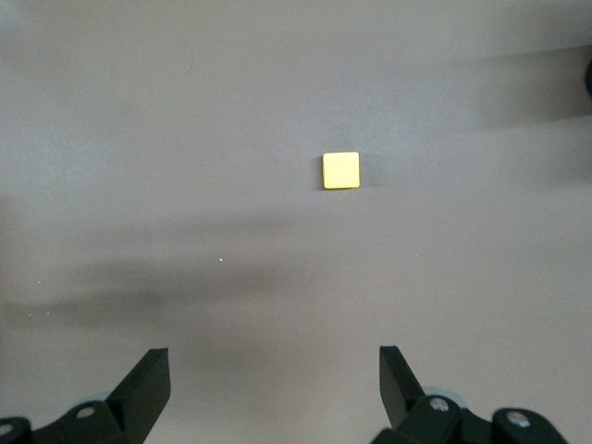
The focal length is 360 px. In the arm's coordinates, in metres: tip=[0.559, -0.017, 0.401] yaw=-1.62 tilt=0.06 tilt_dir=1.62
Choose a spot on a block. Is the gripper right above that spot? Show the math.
Block: at (339, 171)
Where the gripper would land: (305, 229)
Gap right in the image ≈ 0.053 m
Gap up in the image ≈ 0.090 m
Image right, in the arm's axes = (cos(yaw), sin(yaw)) = (cos(-1.62), sin(-1.62)) = (-0.049, -0.999)
Image up, in the arm's axes = (-sin(yaw), cos(yaw)) = (0.999, -0.049)
Move = gap right × image right + gap up × image up = 0.053 × (-0.049, -0.999) + 0.090 × (0.999, -0.049) = (0.087, -0.057) m
Goal = tip + move = (0.559, -0.017) + (0.087, -0.057) = (0.646, -0.074) m
Length of the move = √(0.087² + (-0.057)²) = 0.104 m
Lined up (within 0.02 m)? 0.104 ≥ 0.02, so no
